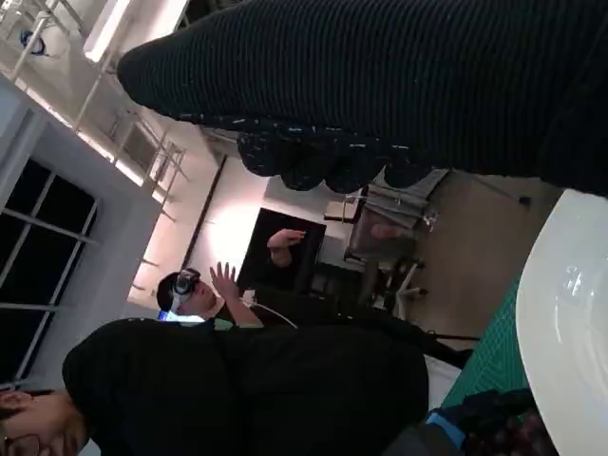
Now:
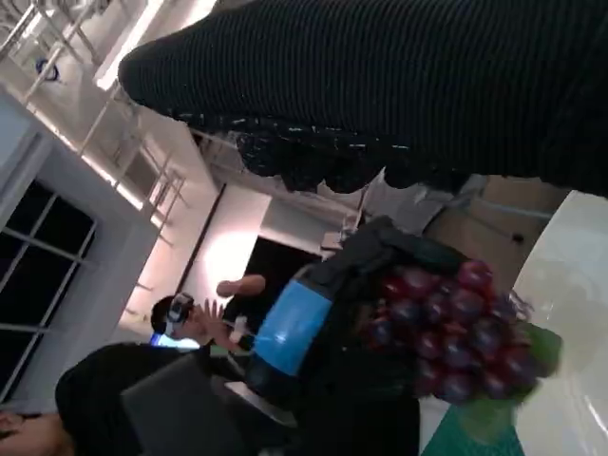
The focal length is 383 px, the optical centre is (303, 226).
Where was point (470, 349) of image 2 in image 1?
moved
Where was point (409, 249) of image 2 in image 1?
moved
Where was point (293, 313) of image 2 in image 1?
moved
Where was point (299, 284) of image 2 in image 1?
moved
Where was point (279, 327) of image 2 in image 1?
moved
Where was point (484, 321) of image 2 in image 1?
moved
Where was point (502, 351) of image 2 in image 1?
moved
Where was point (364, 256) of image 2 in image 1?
moved
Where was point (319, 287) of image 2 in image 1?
moved
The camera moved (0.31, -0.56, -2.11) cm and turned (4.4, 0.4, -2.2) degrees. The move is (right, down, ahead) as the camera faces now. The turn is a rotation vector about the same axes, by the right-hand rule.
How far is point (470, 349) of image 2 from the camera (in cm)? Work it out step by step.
Match in image 1: it moved, so can't triangulate
Estimated depth ≈ 17.5 cm
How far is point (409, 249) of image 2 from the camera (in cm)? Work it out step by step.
Match in image 1: it moved, so can't triangulate
Estimated depth ≈ 20.3 cm
